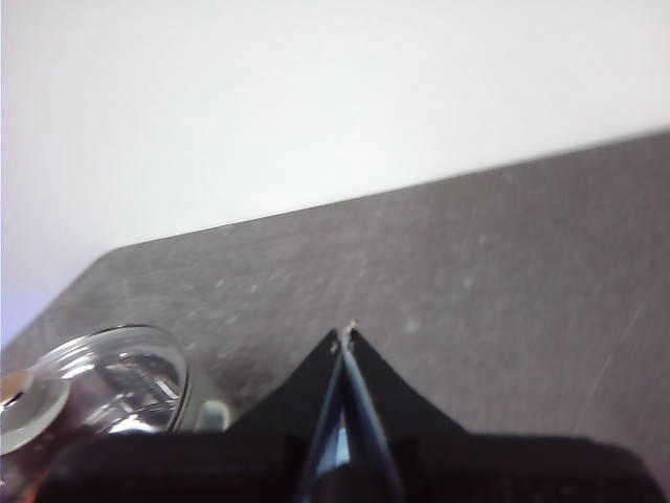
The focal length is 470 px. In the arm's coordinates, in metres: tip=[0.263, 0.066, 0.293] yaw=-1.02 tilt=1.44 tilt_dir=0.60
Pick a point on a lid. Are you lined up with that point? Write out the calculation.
Lid: pixel (115, 378)
Going straight down, the gripper lands: below the image
Gap right in the image ≈ -0.292 m
Gap up in the image ≈ 0.244 m
Image right, in the arm's axes = (cos(yaw), sin(yaw)) = (cos(-1.02), sin(-1.02)) = (0.523, -0.852)
Image up, in the arm's axes = (-sin(yaw), cos(yaw)) = (0.852, 0.523)
Move = gap right × image right + gap up × image up = -0.292 × (0.523, -0.852) + 0.244 × (0.852, 0.523) = (0.055, 0.376) m
New position = tip + move = (0.263, 0.066) + (0.055, 0.376) = (0.318, 0.442) m
Length of the move = √(0.055² + 0.376²) = 0.380 m
Lined up (within 0.02 m)? 0.380 ≥ 0.02, so no
